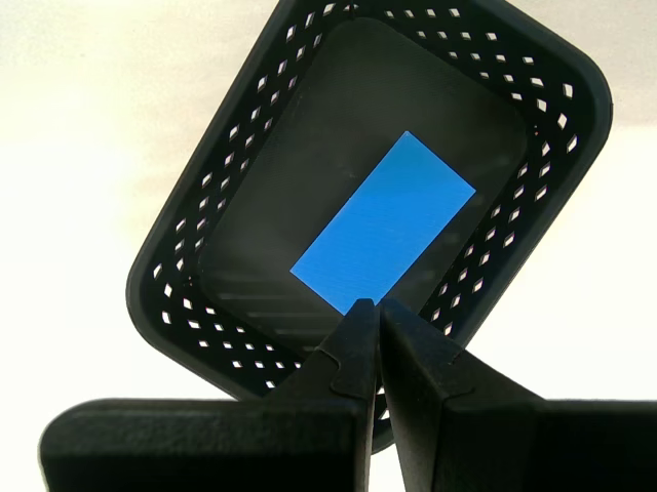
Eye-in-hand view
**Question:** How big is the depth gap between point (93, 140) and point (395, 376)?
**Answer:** 6.7 in more distance.

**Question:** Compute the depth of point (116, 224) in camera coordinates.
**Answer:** The camera is 10.1 in from point (116, 224).

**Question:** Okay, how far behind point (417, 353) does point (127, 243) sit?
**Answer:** About 7.3 in.

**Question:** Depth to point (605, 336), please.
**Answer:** 10.5 in or so.

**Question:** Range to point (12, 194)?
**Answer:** Roughly 9.9 in from the viewpoint.

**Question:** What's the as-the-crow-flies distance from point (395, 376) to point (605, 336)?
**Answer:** Straight line: 10.0 in.

